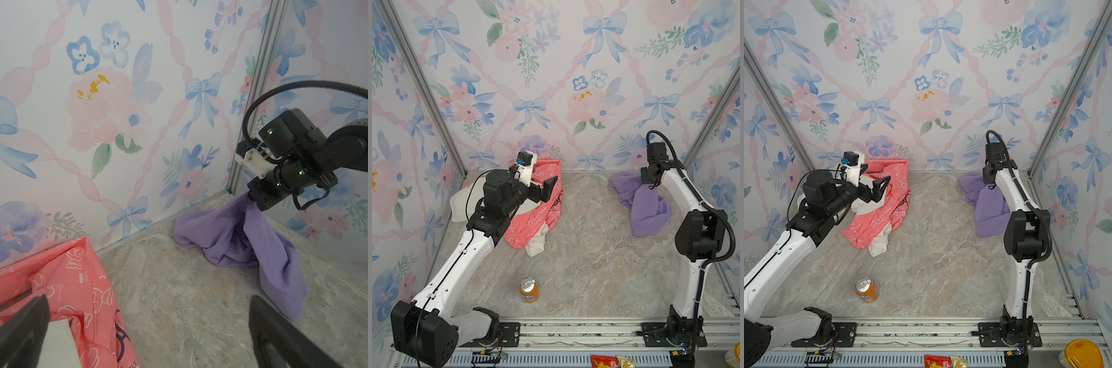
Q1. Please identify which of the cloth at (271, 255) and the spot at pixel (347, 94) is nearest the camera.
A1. The cloth at (271, 255).

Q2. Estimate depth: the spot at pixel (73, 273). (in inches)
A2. 13.9in.

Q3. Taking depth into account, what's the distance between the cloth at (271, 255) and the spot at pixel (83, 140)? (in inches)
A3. 19.6in.

